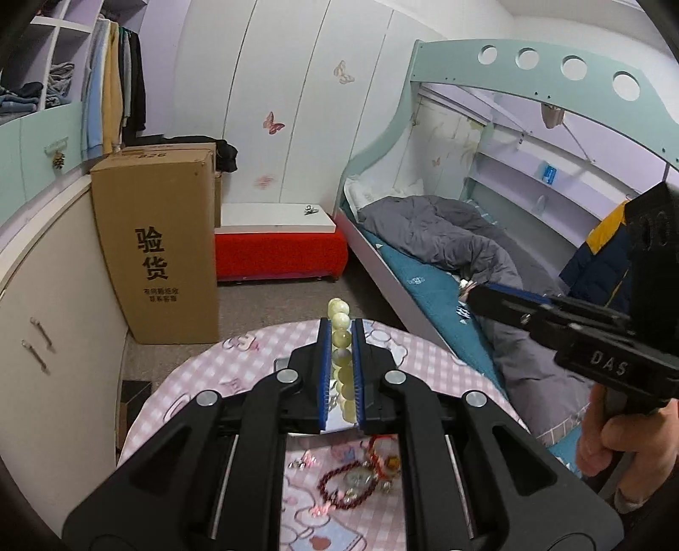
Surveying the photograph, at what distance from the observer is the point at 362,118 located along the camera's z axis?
4.679 ft

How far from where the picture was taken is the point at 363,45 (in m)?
1.135

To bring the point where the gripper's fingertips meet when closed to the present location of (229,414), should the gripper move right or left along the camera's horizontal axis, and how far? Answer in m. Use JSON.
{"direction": "left", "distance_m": 0.034}

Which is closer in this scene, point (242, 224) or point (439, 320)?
point (439, 320)

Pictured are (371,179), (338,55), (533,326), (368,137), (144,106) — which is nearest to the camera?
(533,326)

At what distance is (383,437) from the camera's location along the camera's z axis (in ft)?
0.886

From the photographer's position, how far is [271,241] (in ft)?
4.258

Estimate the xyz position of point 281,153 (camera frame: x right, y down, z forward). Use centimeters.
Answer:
(-34.2, -63.3, 139.6)

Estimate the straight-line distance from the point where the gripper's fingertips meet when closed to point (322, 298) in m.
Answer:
1.402

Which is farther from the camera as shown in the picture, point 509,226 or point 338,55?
point 509,226

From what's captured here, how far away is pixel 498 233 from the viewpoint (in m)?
1.353

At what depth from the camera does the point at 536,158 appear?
1.376 metres

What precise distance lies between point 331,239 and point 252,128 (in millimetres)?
773

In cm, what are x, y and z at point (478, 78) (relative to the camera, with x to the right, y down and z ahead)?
(64.3, -86.3, 87.4)

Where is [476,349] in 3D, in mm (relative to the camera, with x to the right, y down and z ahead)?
(487, 312, 819)

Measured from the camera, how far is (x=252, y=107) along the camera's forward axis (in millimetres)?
1172

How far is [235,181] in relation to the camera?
138.8 centimetres

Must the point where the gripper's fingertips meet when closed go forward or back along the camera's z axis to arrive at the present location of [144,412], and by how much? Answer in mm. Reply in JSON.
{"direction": "forward", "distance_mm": 78}

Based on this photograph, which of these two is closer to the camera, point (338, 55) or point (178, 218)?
point (178, 218)

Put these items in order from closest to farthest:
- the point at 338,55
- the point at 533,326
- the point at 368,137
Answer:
the point at 533,326 → the point at 338,55 → the point at 368,137

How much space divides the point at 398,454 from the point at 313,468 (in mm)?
103

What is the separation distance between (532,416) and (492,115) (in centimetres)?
210.8

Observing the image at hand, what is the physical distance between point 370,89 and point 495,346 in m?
1.492

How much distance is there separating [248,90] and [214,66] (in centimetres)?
24.6

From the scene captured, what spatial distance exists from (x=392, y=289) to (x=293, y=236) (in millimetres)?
575

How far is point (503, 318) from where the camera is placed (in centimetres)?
12.3

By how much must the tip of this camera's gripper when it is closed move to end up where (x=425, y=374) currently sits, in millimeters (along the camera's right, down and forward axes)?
(131, 138, 234)
